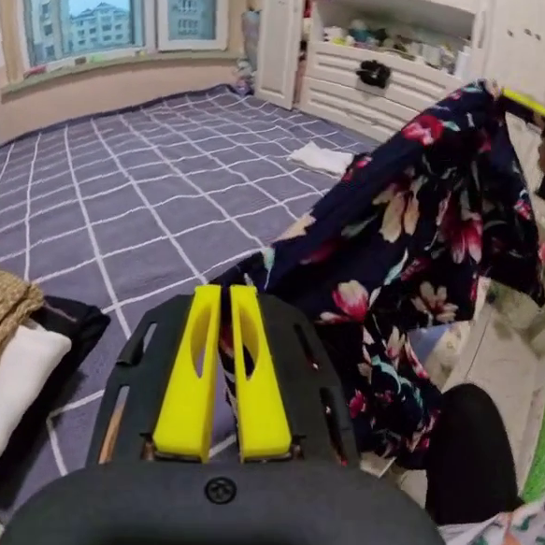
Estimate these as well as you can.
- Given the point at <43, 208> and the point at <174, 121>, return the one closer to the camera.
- the point at <43, 208>
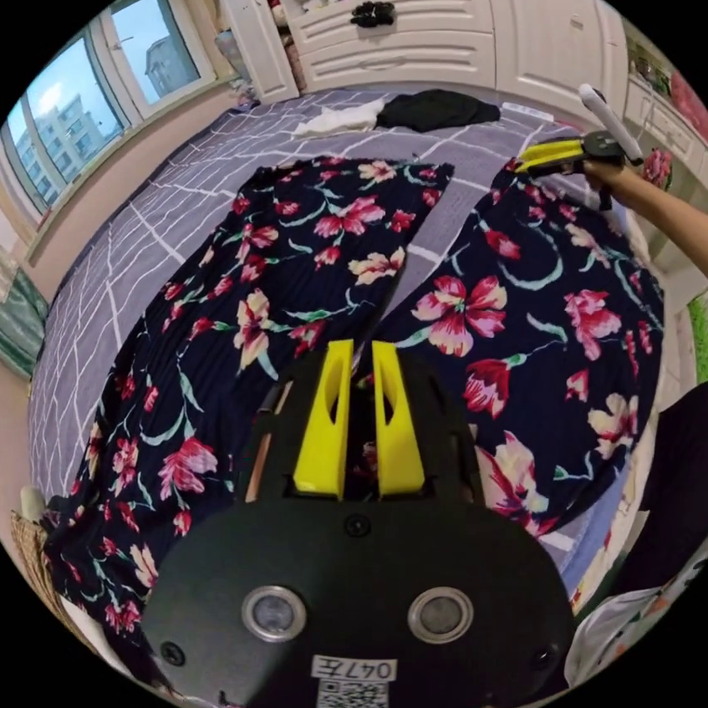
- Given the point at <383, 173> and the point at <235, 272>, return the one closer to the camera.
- the point at <235, 272>
